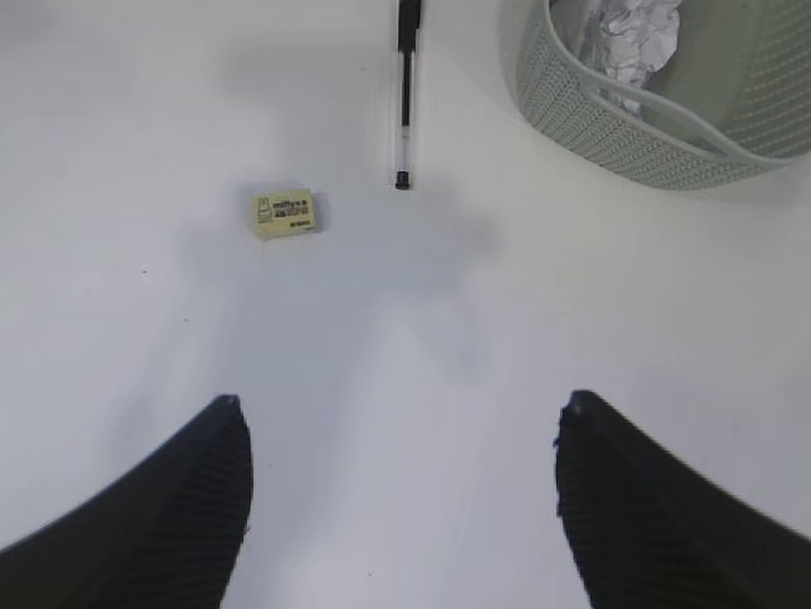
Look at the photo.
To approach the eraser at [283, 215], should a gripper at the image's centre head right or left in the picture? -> left
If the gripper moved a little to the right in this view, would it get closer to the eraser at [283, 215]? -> no
